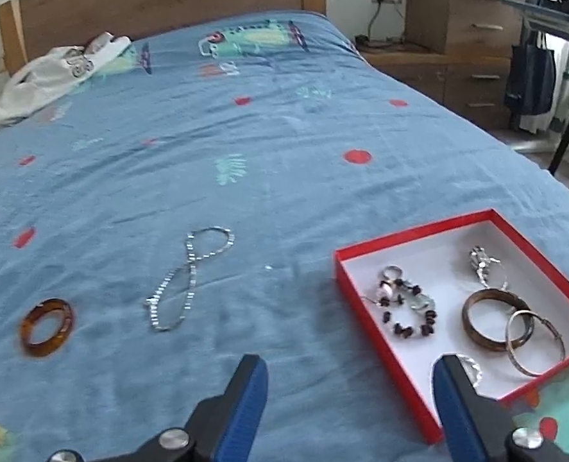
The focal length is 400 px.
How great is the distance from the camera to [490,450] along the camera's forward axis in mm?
62

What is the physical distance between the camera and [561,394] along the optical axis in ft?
0.824

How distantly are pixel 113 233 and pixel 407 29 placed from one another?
191.8 cm

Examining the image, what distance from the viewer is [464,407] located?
0.080 meters

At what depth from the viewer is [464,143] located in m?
0.637

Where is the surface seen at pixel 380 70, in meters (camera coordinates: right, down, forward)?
(0.394, -0.711, 1.587)

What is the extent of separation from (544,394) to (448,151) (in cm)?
45.8

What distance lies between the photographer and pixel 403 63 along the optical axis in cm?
157.8

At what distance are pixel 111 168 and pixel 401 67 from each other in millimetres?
1377

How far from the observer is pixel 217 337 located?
35.5cm

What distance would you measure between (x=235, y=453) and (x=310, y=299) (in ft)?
0.986

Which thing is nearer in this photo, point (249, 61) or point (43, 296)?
point (43, 296)

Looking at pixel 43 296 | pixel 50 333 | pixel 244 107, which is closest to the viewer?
pixel 50 333

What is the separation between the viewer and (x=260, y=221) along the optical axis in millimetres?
492

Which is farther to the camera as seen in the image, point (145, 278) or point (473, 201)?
point (473, 201)

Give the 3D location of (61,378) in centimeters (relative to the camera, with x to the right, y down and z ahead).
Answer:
(-23.1, 13.9, 33.0)

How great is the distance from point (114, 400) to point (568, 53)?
2.113 metres

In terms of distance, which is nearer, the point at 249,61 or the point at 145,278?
the point at 145,278

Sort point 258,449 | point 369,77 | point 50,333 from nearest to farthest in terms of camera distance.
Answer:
point 258,449
point 50,333
point 369,77

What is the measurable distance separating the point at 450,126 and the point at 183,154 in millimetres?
509

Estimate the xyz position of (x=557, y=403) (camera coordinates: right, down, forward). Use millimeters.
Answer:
(224, 143, 246)

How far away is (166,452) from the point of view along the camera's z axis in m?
0.071

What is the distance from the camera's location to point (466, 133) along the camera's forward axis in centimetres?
68.3
